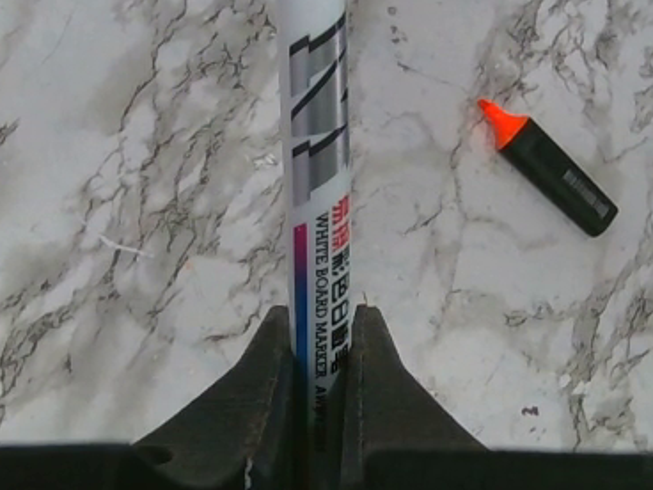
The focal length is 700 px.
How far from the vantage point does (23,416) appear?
0.295 metres

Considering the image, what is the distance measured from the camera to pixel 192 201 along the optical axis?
0.335m

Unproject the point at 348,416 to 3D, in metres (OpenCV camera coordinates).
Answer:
(0.003, 0.022, 0.091)

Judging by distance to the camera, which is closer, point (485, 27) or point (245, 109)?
point (245, 109)

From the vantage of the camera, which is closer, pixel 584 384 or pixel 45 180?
pixel 45 180

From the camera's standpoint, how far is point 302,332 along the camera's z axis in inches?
4.37

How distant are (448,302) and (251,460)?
0.288m

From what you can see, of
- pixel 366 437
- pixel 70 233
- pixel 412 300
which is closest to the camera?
pixel 366 437

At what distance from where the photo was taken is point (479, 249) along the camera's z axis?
365 millimetres

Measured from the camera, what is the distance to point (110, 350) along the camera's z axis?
31.0cm

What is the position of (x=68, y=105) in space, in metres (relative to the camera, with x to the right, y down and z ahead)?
(-0.122, -0.066, 0.334)

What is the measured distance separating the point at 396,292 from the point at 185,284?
103mm

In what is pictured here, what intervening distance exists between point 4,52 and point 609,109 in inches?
13.07

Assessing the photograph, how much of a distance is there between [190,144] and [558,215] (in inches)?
7.94

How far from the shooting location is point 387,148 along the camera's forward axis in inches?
14.48

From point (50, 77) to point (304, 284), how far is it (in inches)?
10.80

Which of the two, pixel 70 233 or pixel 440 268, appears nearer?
pixel 70 233

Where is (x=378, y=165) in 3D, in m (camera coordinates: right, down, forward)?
(0.028, -0.041, 0.363)

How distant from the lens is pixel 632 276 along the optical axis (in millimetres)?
383

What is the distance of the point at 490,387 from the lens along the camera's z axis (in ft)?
1.135

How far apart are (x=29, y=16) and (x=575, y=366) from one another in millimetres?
326

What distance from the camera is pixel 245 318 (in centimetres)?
32.7

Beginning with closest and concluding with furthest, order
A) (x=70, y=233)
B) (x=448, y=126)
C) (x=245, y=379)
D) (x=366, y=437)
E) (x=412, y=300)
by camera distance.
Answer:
(x=366, y=437) < (x=245, y=379) < (x=70, y=233) < (x=412, y=300) < (x=448, y=126)
